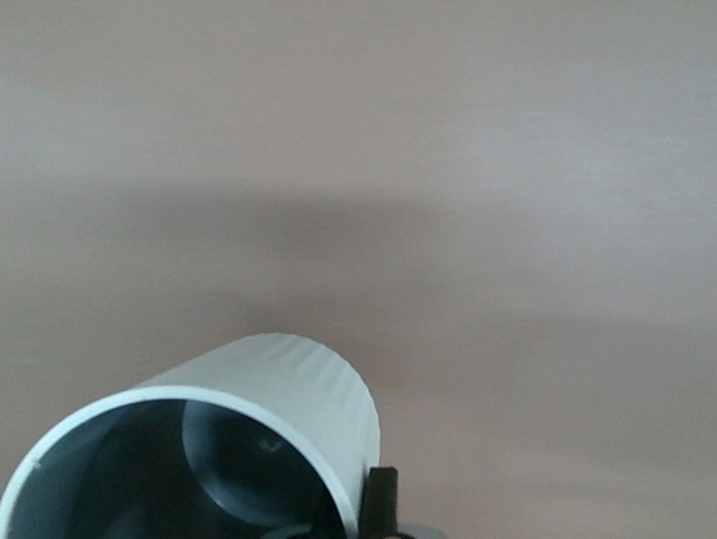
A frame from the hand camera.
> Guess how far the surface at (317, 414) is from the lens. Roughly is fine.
Roughly 6 inches.
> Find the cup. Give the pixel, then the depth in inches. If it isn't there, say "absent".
(201, 501), 8 inches
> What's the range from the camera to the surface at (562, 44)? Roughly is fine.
Depth: 12 inches.
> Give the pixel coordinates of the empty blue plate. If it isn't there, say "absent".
absent
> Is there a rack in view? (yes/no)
No
